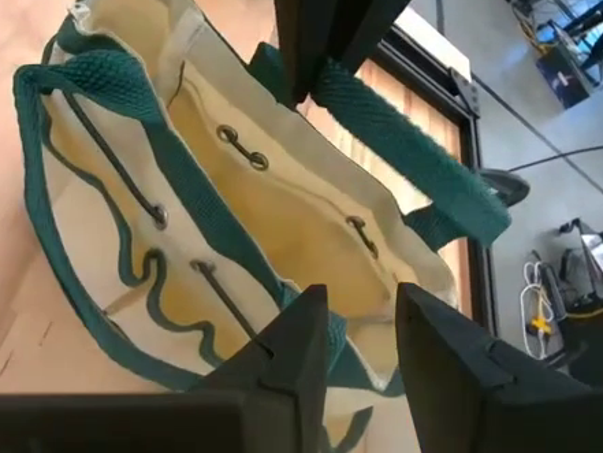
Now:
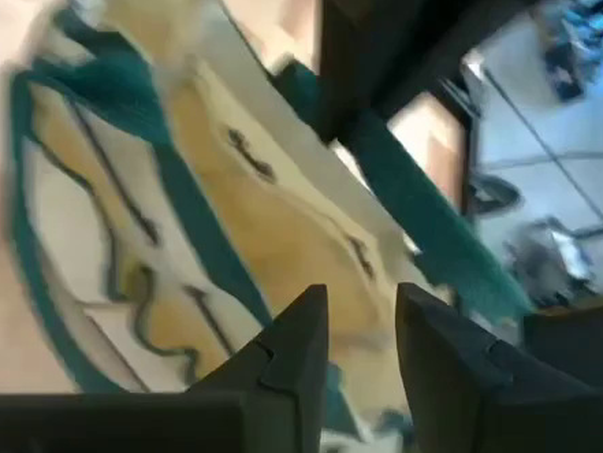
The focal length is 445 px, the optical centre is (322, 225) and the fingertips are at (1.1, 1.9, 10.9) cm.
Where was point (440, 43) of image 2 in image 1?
out of view
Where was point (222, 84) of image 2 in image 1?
[210, 85]
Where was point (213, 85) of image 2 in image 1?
[203, 88]
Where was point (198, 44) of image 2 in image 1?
[185, 53]
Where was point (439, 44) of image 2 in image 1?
out of view
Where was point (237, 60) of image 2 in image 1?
[218, 58]
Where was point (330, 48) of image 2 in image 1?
[282, 9]
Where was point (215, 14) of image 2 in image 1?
[197, 19]
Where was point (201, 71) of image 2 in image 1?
[191, 77]
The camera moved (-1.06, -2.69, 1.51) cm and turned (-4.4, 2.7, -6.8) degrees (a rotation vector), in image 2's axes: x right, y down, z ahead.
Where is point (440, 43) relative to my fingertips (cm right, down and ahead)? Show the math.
Same point in image 1: out of view, so can't triangulate
Estimated depth: about 10.2 cm
Right of the camera = (x - centre x) * depth / focal length = (440 - 322) * 10.2 / 445 = 2.7 cm
Down from the camera = (y - centre y) * depth / focal length = (43 - 225) * 10.2 / 445 = -4.2 cm
Offset = (right, down, depth) - fingertips = (2.7, -4.2, 10.2) - (1.1, 1.9, 10.9) = (1.6, -6.1, -0.7) cm
Would closing now pinch that exact spot? no
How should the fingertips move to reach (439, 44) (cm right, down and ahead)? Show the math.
Same point in image 1: out of view, so can't triangulate
Estimated depth: about 10.2 cm
Right of the camera = (x - centre x) * depth / focal length = (439 - 322) * 10.2 / 445 = 2.7 cm
Down from the camera = (y - centre y) * depth / focal length = (44 - 225) * 10.2 / 445 = -4.1 cm
Offset = (right, down, depth) - fingertips = (2.7, -4.1, 10.2) - (1.1, 1.9, 10.9) = (1.6, -6.0, -0.7) cm
Would closing now pinch that exact spot? no
